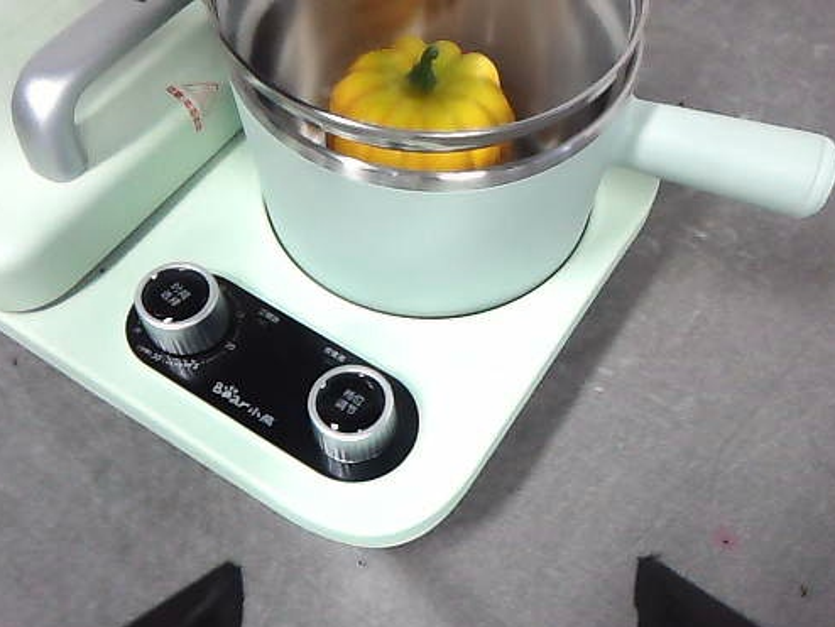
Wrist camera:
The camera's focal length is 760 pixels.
With x increasing to the right across the image, is the x-coordinate of the pot handle at pixel (773,168) greater than that of the knob at pixel (183,311)?
=> Yes.
Going straight to the knob at pixel (183,311) from the pot handle at pixel (773,168), does the wrist move toward the image's left or right side?
=> Left.
